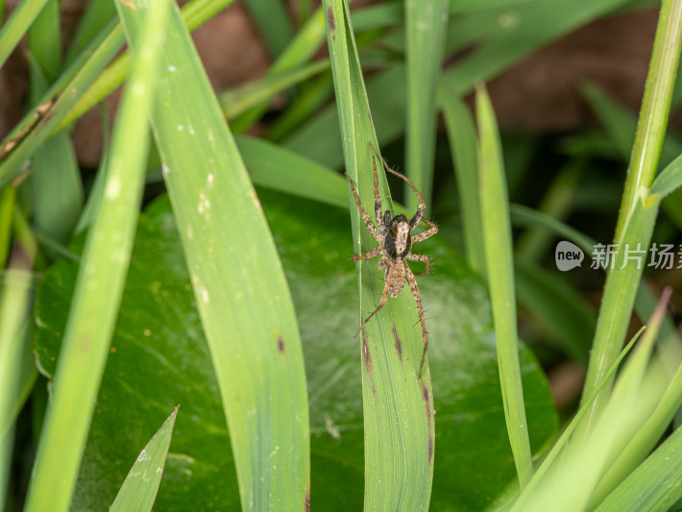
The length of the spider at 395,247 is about 1 in.
